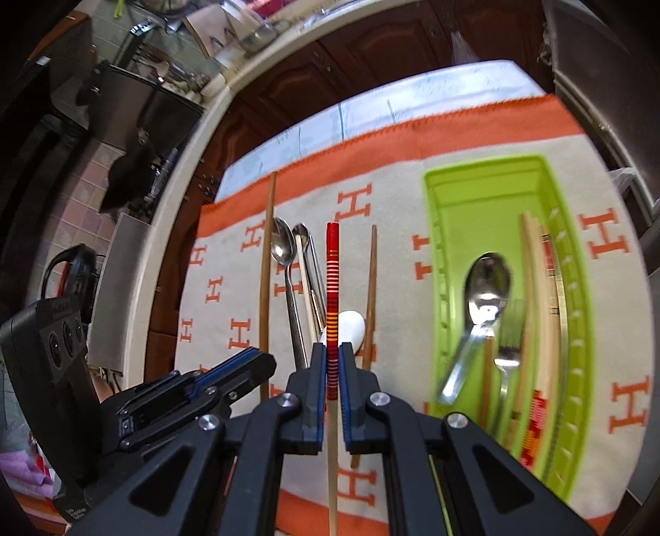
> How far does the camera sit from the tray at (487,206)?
Depth: 183 millimetres.
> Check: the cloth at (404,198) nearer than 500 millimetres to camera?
yes
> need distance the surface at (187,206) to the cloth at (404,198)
507 millimetres
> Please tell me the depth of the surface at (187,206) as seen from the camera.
It's roughly 511 millimetres from the lens.
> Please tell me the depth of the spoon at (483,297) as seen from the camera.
About 161 millimetres.
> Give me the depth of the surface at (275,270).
I'd estimate 306 millimetres.
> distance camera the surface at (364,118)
The camera is 315 millimetres from the surface at (364,118).
